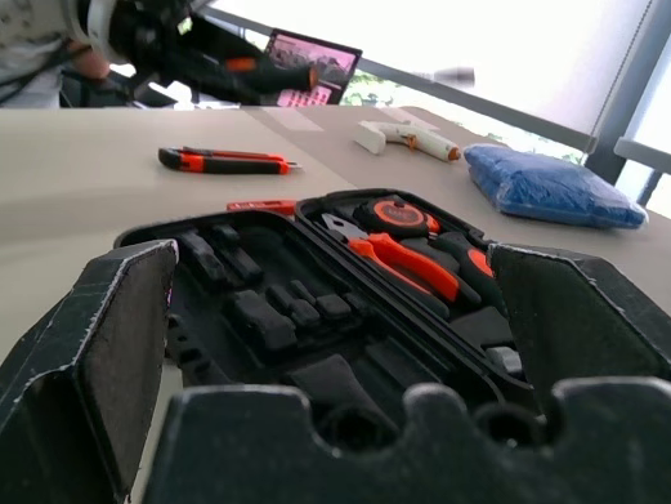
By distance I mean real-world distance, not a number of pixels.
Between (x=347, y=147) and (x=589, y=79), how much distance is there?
0.479 m

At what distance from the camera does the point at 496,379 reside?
0.948 feet

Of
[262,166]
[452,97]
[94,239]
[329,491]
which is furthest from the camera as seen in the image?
[452,97]

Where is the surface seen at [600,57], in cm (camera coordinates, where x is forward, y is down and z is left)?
(87.5, -32.6, -44.3)

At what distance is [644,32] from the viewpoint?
826 mm

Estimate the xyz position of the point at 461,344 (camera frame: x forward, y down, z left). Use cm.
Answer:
(30.7, 5.5, -7.4)

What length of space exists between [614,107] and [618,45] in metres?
0.098

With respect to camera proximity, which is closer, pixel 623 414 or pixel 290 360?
pixel 623 414

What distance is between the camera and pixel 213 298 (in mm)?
329

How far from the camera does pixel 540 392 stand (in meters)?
0.086

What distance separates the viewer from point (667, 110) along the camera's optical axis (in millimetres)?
843

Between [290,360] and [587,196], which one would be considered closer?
[290,360]

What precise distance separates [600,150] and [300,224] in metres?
0.725

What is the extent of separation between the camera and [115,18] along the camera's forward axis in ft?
1.020

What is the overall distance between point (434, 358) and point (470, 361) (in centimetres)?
2.0

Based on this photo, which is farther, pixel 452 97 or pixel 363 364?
pixel 452 97

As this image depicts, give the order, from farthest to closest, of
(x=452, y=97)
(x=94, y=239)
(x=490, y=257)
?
(x=452, y=97), (x=94, y=239), (x=490, y=257)

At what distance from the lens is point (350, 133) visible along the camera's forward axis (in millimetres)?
767

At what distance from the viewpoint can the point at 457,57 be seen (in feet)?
3.434

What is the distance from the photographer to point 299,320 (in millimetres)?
302

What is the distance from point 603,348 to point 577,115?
0.958 metres

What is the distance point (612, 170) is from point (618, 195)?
0.363m

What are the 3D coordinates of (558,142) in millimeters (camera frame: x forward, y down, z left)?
(942, -198, -400)
